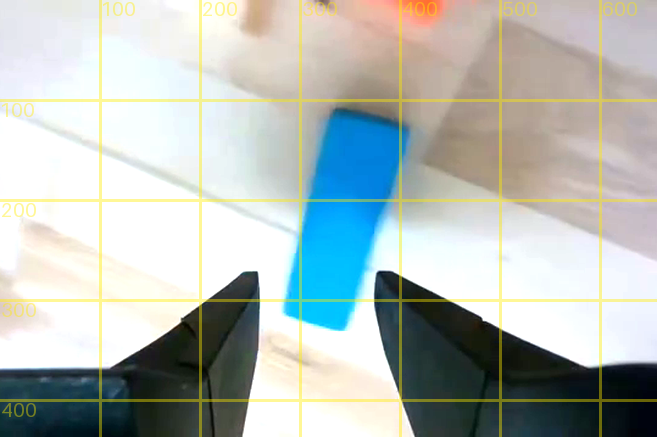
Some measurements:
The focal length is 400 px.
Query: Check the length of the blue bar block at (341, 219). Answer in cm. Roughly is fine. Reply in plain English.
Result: 7 centimetres, roughly.
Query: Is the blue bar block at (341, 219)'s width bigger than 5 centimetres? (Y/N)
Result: N
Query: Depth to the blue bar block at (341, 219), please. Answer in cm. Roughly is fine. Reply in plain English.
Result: Maybe 13 centimetres.
